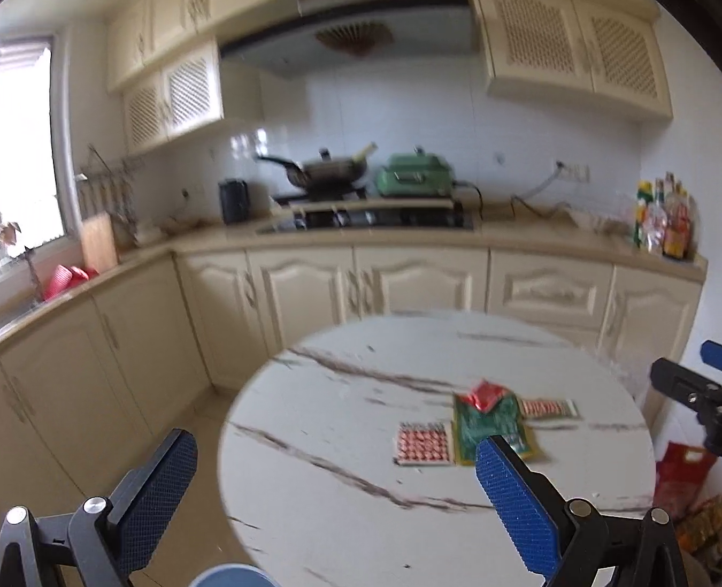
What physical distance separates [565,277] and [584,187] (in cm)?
70.2

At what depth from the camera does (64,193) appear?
1.243 meters

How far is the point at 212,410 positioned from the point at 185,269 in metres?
0.690

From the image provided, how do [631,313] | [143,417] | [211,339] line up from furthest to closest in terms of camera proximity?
1. [211,339]
2. [143,417]
3. [631,313]

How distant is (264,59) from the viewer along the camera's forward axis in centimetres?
117.4

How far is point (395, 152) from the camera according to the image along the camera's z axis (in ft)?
4.926

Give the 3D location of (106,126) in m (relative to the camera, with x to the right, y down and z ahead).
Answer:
(-1.390, -1.022, 1.367)

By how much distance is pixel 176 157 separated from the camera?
1812 millimetres

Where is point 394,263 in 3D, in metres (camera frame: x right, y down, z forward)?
(0.106, -0.095, 1.083)

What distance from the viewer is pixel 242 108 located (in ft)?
4.739

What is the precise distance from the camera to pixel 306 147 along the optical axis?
160.2 cm

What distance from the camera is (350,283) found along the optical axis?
45.35 inches

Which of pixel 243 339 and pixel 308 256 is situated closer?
pixel 308 256

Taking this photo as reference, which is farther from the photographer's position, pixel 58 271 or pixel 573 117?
pixel 573 117

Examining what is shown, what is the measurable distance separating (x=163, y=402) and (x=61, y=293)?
66.0cm

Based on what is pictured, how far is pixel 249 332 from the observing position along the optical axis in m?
1.371

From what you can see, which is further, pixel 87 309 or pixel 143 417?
pixel 143 417

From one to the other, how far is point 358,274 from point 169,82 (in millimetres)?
1473

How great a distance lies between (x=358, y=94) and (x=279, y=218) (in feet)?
2.383

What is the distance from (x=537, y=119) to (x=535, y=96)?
11.0 centimetres

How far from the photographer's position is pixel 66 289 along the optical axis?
96.4 centimetres

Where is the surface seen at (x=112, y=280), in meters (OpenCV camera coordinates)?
(-0.905, -0.081, 1.020)

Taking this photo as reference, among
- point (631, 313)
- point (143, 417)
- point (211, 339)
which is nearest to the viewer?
point (631, 313)
